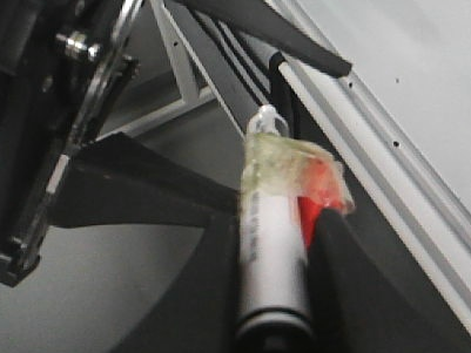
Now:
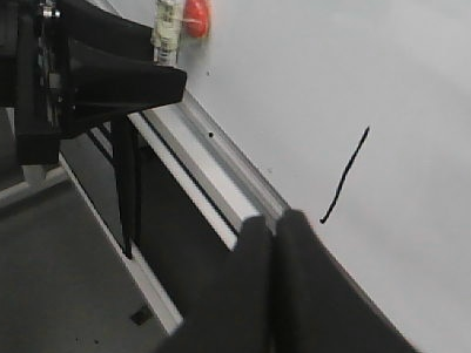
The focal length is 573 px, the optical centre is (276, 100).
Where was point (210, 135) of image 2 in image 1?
[395, 144]
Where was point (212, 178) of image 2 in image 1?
[393, 183]
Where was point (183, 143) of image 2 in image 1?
[358, 137]
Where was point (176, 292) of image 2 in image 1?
hidden
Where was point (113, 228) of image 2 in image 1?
hidden
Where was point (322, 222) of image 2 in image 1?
out of view
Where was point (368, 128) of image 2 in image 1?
out of view
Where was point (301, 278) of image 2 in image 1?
on the gripper
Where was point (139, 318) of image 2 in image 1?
hidden
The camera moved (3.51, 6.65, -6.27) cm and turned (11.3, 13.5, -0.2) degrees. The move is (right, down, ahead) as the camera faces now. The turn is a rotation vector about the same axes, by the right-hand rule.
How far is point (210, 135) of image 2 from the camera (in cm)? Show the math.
In image 1: (395, 144)
Lens distortion: small
With the camera's turn undone = (395, 144) rotated by (-11.3, -13.5, 0.2) degrees = (259, 259)
Parallax in y = 259 - 135 = 124 px
Pixels from centre = 259 - 100 = 159 px
Depth = (focal length * move down - pixels from centre * move ahead) / parallax = (573 * 6.65 - 159 * (-6.27)) / 124 = (3810.45 - (-996.93)) / 124 = 4807.38 / 124 = 38.8 cm
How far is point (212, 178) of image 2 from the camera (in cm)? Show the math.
In image 1: (393, 183)
Lens distortion: small
With the camera's turn undone = (393, 183) rotated by (-11.3, -13.5, 0.2) degrees = (258, 301)
Parallax in y = 301 - 178 = 123 px
Pixels from centre = 301 - 100 = 201 px
Depth = (focal length * move down - pixels from centre * move ahead) / parallax = (573 * 6.65 - 201 * (-6.27)) / 123 = (3810.45 - (-1260.27)) / 123 = 5070.72 / 123 = 41.2 cm
